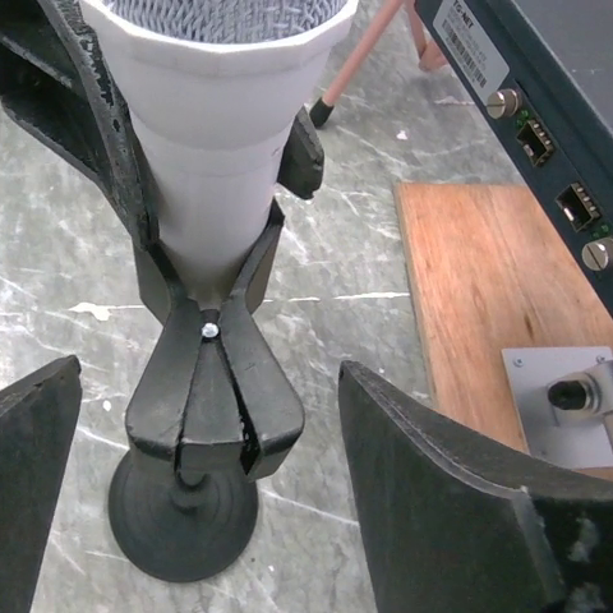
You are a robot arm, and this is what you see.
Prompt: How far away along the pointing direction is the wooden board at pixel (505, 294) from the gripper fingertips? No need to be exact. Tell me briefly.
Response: Still 24 centimeters.

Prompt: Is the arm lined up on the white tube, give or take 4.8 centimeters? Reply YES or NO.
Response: NO

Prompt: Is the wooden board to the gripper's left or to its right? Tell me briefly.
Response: The answer is right.

